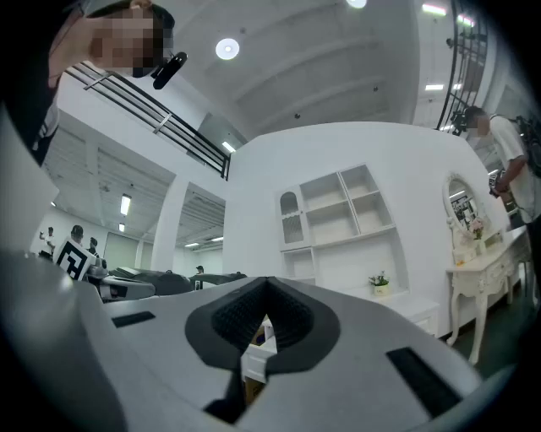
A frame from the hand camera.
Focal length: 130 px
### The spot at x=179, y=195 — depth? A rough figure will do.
62 inches

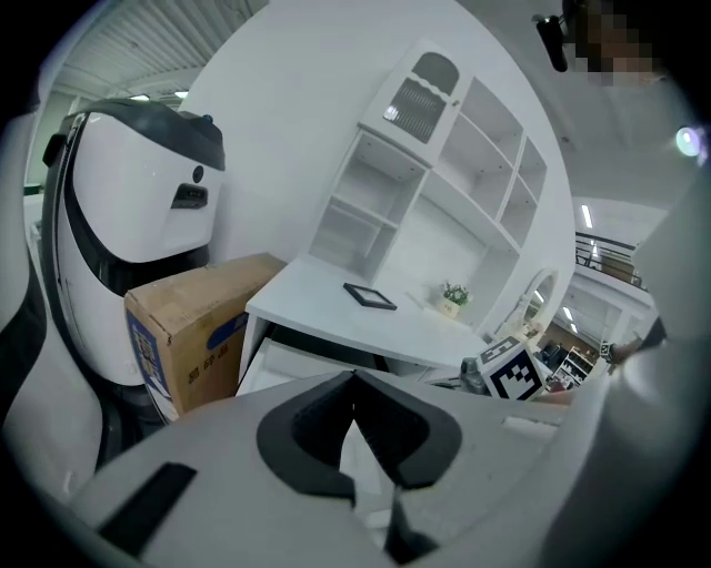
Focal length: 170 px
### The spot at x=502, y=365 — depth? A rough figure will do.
5 inches

